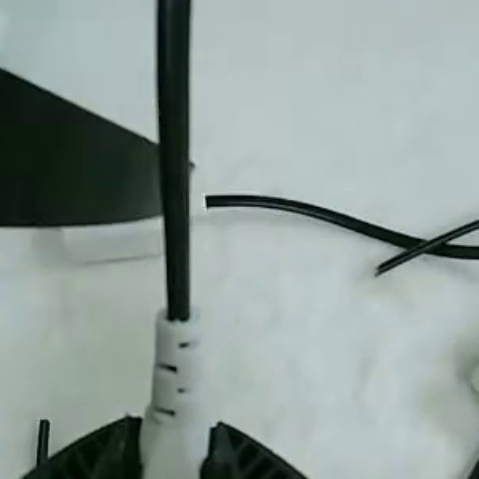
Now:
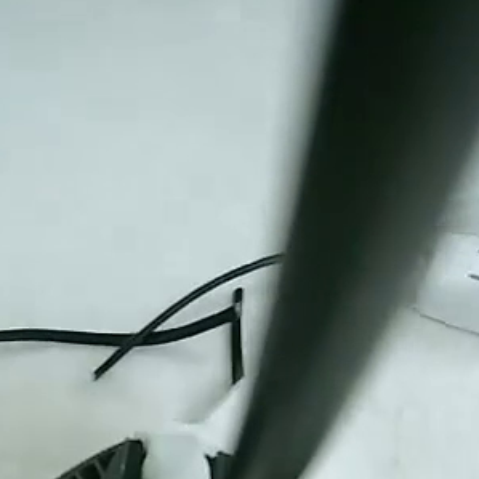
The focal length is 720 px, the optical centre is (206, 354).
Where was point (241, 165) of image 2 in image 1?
out of view
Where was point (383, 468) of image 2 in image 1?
out of view
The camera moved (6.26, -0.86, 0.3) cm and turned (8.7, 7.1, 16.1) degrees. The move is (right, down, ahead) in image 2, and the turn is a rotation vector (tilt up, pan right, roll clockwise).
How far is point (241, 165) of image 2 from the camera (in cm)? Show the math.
Same point in image 1: out of view, so can't triangulate
Depth ≈ 30.0 cm
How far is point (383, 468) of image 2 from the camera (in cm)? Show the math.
Same point in image 1: out of view, so can't triangulate
Depth ≈ 22.6 cm
